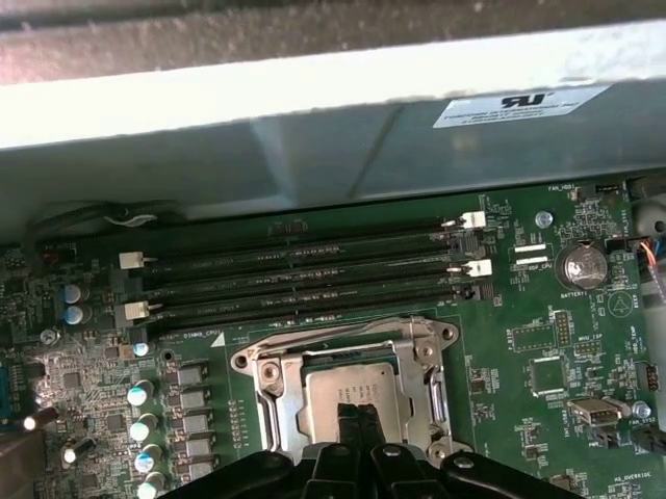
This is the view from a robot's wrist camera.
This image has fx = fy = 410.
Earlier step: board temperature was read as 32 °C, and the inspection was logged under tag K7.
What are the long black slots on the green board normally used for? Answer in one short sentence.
They hold a computer's memory modules.

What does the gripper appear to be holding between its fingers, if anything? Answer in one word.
Nothing

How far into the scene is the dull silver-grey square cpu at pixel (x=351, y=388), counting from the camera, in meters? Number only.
0.178

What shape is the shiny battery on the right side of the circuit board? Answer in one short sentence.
The battery is round, like a coin.

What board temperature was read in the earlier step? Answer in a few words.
It was 32 °C.

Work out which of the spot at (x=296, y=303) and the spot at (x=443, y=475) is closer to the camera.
spot at (x=443, y=475)

